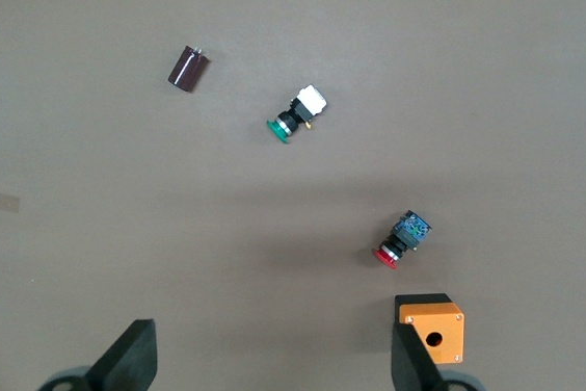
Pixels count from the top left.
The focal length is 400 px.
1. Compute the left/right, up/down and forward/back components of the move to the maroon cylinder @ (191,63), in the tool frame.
12.7 cm left / 17.1 cm up / 36.5 cm forward
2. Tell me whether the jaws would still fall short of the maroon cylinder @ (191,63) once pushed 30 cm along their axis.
Yes
